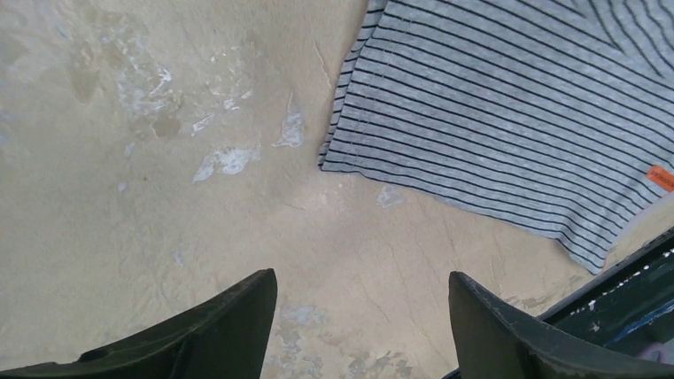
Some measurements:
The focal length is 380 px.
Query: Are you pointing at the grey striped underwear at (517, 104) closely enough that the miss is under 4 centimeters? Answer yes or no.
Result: no
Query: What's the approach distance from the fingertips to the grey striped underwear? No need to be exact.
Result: Close to 11 centimeters.
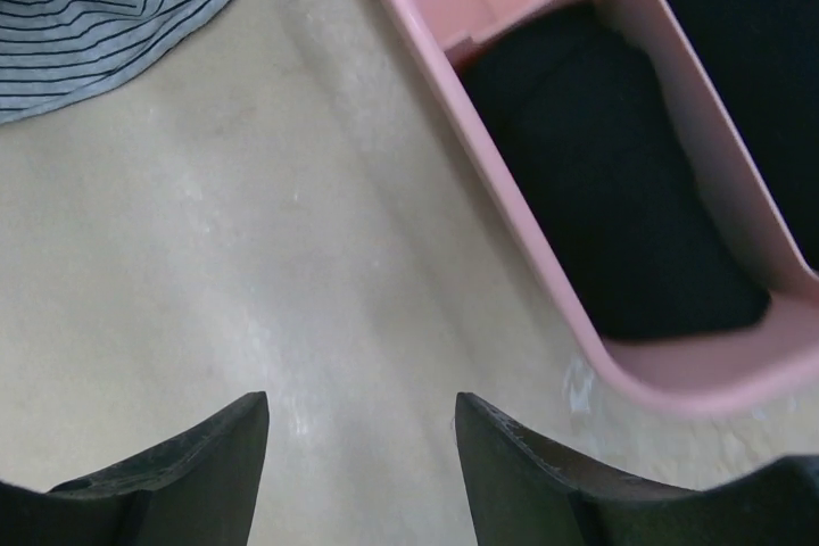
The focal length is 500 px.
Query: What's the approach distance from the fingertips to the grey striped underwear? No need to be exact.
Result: Close to 15 centimeters.
